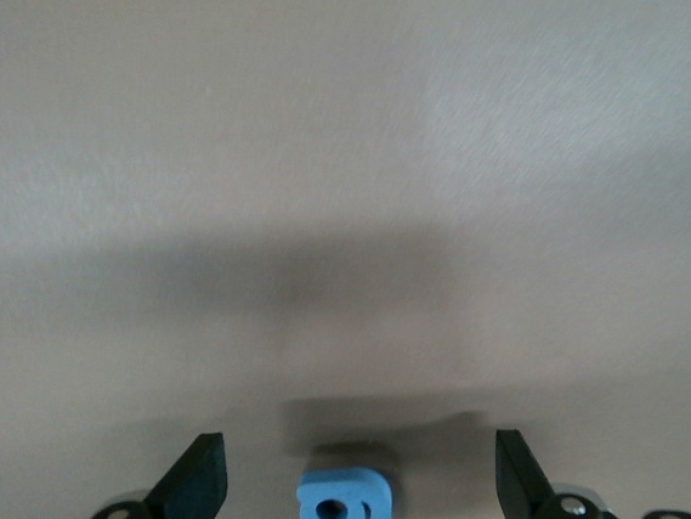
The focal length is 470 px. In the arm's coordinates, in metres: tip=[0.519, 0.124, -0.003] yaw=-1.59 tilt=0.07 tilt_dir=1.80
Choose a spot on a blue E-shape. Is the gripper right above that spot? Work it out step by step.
Blue E-shape: at (341, 500)
Spot straight below the gripper: (361, 436)
Gap right in the image ≈ -0.007 m
Gap up in the image ≈ -0.018 m
Image right, in the arm's axes = (cos(yaw), sin(yaw)) = (cos(-1.59), sin(-1.59)) = (-0.019, -1.000)
Image up, in the arm's axes = (-sin(yaw), cos(yaw)) = (1.000, -0.019)
Move = gap right × image right + gap up × image up = -0.007 × (-0.019, -1.000) + (-0.018) × (1.000, -0.019) = (-0.018, 0.007) m
Target = tip + move = (0.519, 0.124) + (-0.018, 0.007) = (0.501, 0.131) m
Length of the move = √((-0.018)² + 0.007²) = 0.019 m
Lined up (within 0.02 m)? 0.019 < 0.02, so yes
